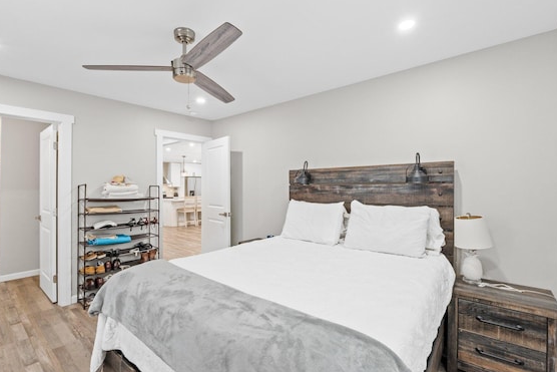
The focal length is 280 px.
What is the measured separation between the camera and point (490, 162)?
2.48 meters

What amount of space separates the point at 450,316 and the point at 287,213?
77.3 inches

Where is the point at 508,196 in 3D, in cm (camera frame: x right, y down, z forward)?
(188, 8, 240)

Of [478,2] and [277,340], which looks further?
[478,2]

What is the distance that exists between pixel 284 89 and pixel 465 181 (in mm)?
2168

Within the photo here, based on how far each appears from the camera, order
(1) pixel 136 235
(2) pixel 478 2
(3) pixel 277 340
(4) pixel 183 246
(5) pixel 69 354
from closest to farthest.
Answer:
(3) pixel 277 340, (2) pixel 478 2, (5) pixel 69 354, (1) pixel 136 235, (4) pixel 183 246

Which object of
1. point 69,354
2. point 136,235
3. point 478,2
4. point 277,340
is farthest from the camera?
point 136,235

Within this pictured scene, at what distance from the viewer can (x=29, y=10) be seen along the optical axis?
1.83 metres

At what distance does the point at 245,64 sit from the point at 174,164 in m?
9.10

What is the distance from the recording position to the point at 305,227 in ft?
10.0

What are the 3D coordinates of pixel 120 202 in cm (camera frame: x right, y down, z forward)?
(-221, 22, 380)

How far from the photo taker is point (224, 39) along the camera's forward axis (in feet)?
5.31

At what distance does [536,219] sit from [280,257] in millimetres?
2031

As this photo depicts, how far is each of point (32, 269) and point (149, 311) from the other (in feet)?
13.9

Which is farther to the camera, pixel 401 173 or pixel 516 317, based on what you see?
pixel 401 173

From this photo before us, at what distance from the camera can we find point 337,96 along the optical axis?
11.3 ft

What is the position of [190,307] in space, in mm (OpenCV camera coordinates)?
(-432, 592, 1350)

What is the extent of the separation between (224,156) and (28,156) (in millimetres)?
3132

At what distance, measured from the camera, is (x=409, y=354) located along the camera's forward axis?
113 centimetres

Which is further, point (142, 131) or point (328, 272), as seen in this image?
point (142, 131)

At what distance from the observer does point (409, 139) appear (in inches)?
114

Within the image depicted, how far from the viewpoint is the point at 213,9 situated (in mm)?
1875

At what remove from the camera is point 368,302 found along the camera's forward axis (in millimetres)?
1459
